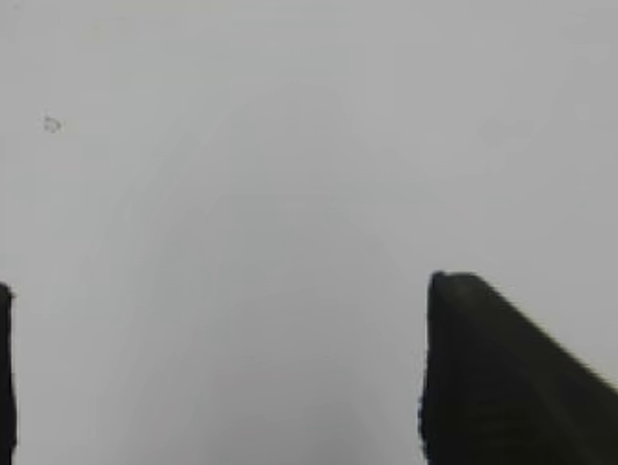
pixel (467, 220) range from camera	42.4 cm
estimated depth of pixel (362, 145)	43.7 cm
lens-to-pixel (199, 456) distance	34.5 cm
